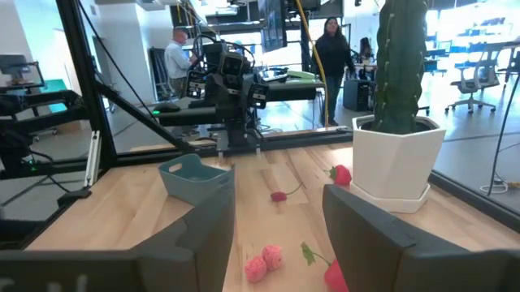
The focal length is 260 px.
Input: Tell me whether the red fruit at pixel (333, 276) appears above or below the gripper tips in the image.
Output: below
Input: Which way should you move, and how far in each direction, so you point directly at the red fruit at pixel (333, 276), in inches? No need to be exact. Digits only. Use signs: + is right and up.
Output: [3, -7]
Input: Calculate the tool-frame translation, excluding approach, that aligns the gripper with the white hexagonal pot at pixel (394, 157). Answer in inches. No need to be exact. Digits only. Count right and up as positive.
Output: [8, -4]
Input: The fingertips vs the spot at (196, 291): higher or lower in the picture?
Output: higher
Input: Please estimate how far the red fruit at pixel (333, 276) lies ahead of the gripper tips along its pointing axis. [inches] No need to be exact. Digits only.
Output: 5
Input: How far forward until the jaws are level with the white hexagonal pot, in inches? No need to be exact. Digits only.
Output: 11
